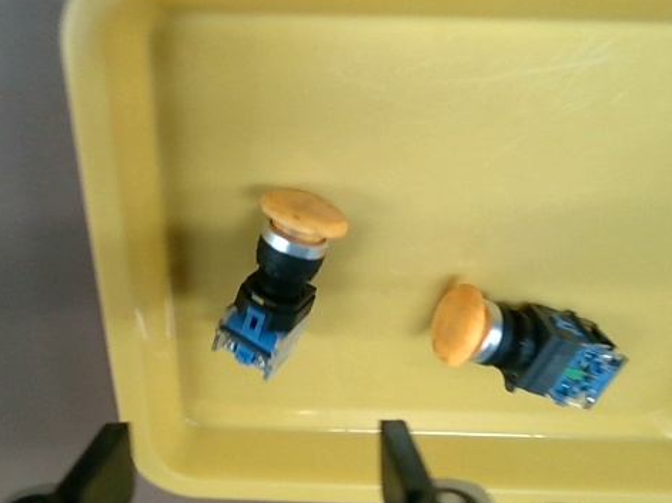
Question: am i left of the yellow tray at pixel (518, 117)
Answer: yes

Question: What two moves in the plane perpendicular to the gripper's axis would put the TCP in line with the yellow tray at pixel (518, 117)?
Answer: right: 106 millimetres / up: 103 millimetres

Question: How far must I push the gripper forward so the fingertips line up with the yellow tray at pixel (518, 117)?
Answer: around 78 millimetres

